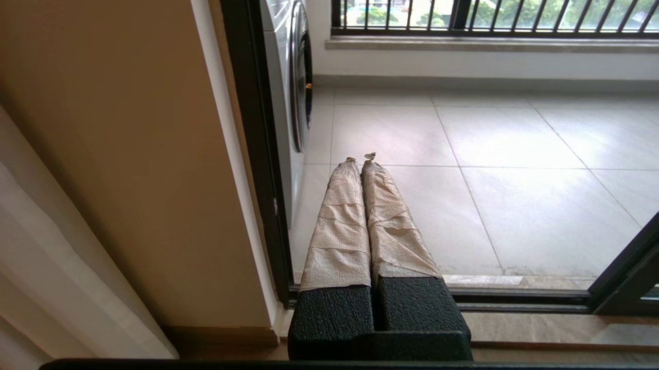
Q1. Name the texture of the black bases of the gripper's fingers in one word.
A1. Bumpy

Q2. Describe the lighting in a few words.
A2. Daylight from outside, dimmer indoors

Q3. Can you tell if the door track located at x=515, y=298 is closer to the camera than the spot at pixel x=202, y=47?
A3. no

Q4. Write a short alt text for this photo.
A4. Gripper at a balcony doorway

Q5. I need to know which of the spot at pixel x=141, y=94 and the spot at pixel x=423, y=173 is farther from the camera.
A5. spot at pixel x=423, y=173

